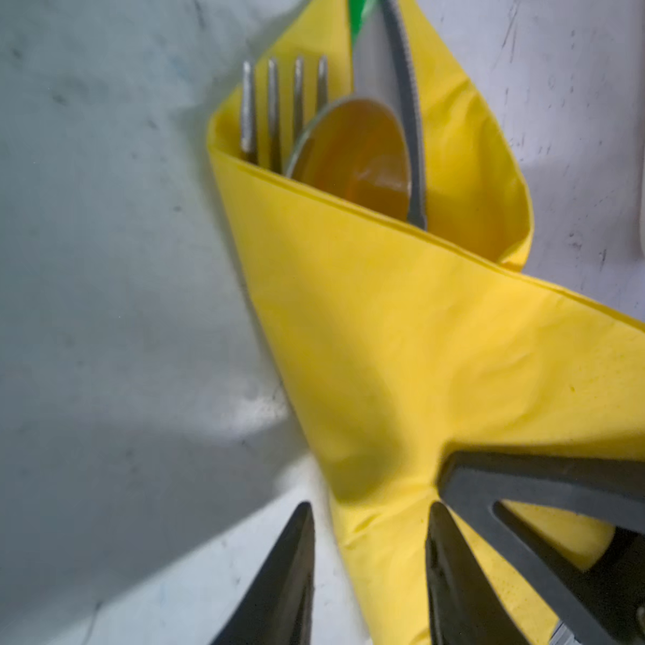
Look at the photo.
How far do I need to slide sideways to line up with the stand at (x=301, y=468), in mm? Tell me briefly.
This image doesn't seem to have a stand in it.

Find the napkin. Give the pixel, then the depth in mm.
(x=425, y=335), 88 millimeters

